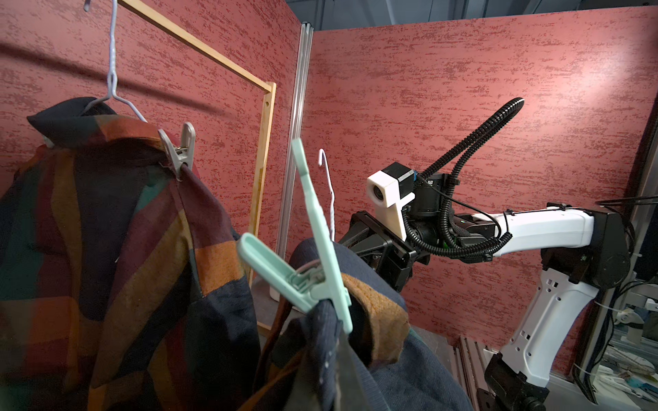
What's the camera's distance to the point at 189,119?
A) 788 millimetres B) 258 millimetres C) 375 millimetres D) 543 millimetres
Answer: D
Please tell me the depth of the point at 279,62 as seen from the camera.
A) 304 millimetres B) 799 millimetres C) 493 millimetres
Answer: B
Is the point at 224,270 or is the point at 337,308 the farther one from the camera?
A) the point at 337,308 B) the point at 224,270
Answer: B
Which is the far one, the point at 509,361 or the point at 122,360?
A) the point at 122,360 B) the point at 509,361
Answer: B
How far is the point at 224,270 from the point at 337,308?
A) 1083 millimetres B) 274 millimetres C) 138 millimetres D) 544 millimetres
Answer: C
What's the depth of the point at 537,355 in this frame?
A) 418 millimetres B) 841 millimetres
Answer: A
